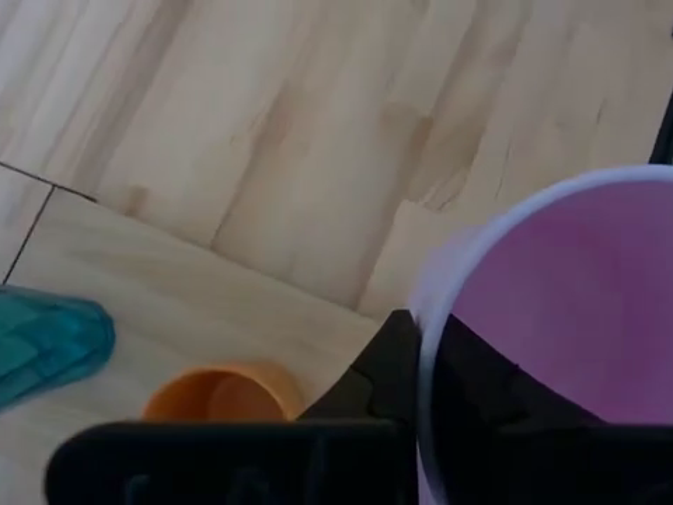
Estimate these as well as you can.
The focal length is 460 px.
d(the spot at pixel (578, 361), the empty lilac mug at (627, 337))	1.9 centimeters
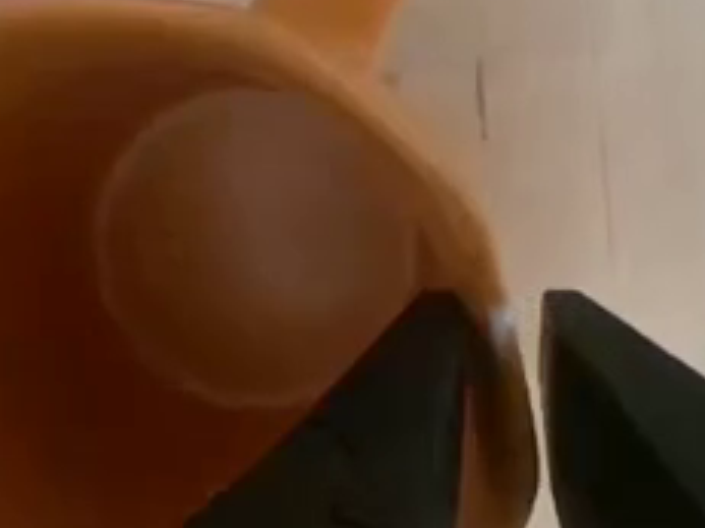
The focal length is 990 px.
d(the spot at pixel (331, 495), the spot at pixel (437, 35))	13.3 centimeters
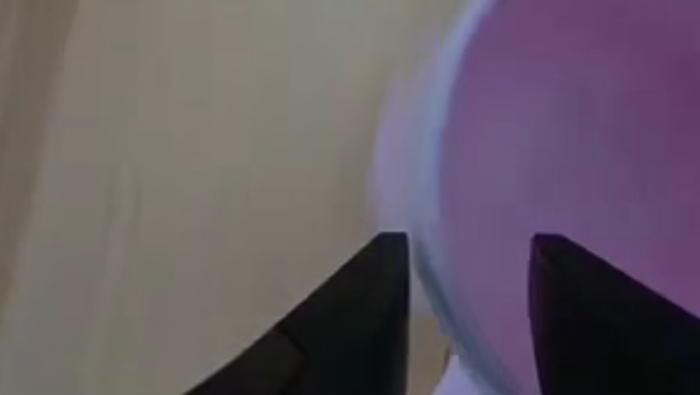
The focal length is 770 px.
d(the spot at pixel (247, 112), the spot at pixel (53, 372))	7.2 centimeters
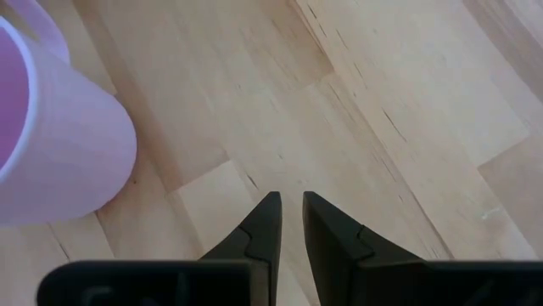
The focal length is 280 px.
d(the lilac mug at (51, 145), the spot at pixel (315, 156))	13.7 centimeters
